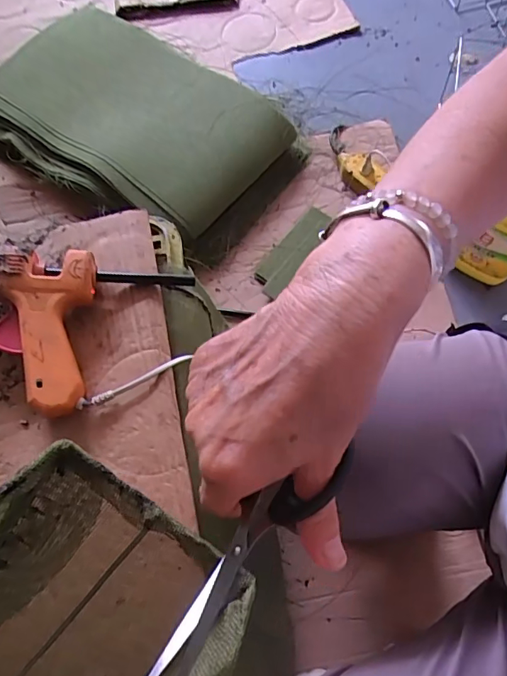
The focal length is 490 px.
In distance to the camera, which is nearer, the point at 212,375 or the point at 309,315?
the point at 309,315

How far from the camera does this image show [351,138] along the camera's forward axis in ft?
3.269

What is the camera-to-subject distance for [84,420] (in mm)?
465

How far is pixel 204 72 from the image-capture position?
38.77 inches

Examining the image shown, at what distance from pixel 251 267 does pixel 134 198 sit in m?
0.235

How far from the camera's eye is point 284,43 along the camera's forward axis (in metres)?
1.114

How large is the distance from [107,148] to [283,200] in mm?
334

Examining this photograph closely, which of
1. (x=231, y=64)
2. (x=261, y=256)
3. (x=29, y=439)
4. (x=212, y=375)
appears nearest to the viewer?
(x=212, y=375)

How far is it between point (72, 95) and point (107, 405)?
0.714 metres

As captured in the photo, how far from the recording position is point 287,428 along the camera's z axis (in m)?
0.190

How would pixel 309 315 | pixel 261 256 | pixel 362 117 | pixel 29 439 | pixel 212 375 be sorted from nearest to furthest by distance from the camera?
1. pixel 309 315
2. pixel 212 375
3. pixel 29 439
4. pixel 261 256
5. pixel 362 117

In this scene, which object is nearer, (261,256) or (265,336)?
(265,336)

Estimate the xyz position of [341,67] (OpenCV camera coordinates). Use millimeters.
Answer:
(189, -573, 1086)

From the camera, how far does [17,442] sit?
0.463 m

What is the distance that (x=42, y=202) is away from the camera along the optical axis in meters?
0.993

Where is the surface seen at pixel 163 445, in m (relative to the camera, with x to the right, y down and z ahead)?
(-0.083, 0.100, 0.450)

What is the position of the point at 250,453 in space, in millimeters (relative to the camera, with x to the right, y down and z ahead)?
(-1, 46, 191)

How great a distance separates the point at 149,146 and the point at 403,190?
2.689ft

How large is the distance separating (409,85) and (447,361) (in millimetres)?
897

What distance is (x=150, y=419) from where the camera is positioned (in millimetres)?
460

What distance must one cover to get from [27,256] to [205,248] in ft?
1.455

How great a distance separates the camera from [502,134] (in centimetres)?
23.1

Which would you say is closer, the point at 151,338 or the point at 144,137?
the point at 151,338
